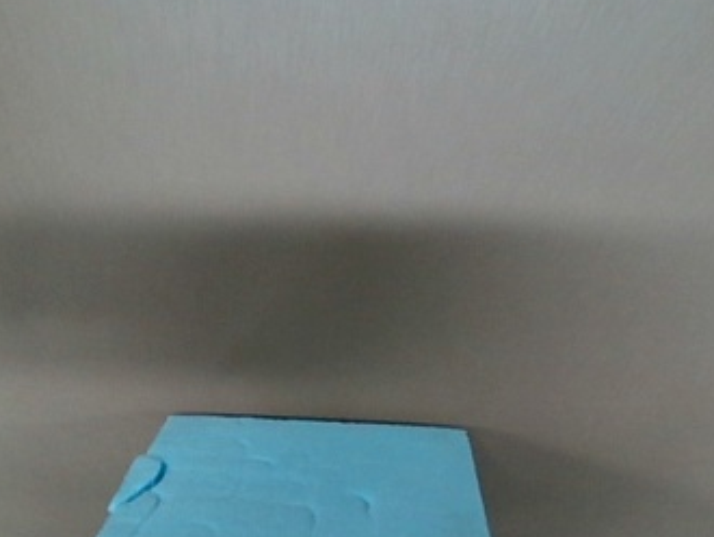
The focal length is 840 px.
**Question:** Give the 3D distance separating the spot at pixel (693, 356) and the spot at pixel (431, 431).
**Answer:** Around 54 millimetres.

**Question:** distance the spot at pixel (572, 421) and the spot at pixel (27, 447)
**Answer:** Around 113 millimetres.

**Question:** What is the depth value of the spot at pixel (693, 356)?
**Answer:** Around 166 millimetres.

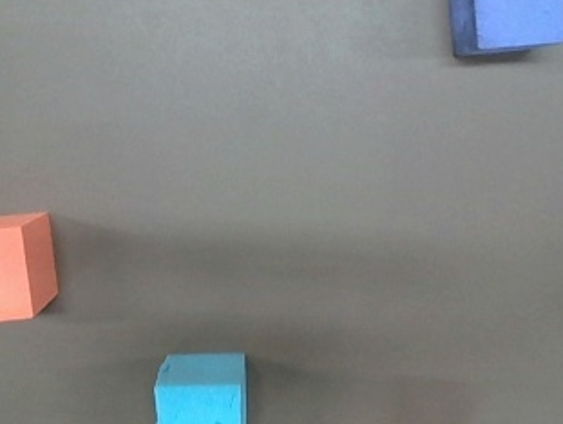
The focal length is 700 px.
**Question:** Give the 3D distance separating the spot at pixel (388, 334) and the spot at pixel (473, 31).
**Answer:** Around 229 millimetres.

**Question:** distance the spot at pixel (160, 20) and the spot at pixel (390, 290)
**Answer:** Around 259 millimetres.

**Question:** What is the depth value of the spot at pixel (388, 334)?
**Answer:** Around 536 millimetres.

